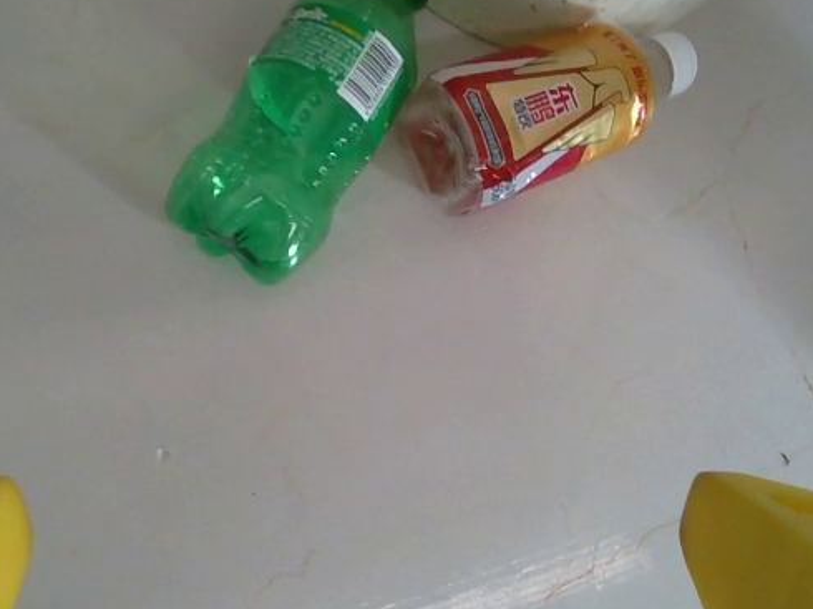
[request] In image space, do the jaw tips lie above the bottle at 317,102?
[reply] no
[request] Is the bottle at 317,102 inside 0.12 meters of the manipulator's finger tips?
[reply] no
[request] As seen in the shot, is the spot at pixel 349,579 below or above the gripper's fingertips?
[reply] below
